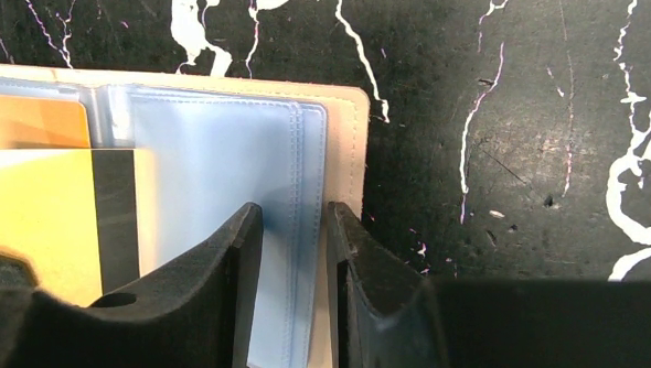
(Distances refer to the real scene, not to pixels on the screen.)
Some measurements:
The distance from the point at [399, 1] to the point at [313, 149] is 0.049 m.
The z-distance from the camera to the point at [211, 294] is 0.081 m.
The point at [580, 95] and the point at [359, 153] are 0.062 m apart.
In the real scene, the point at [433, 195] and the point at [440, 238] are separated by 0.015 m, point to point.
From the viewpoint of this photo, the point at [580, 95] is 0.128 m away.
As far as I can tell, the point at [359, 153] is 0.144 m from the camera.
